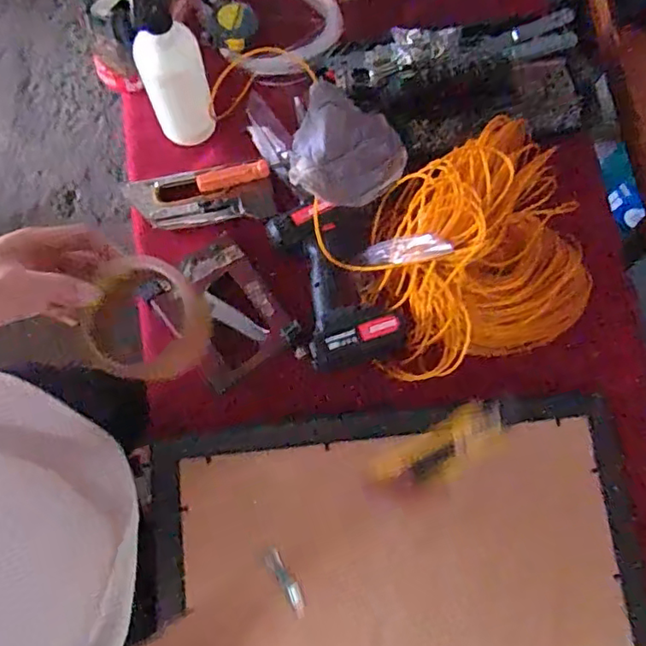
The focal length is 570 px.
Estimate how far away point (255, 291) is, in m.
0.651
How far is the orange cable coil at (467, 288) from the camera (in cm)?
64.2
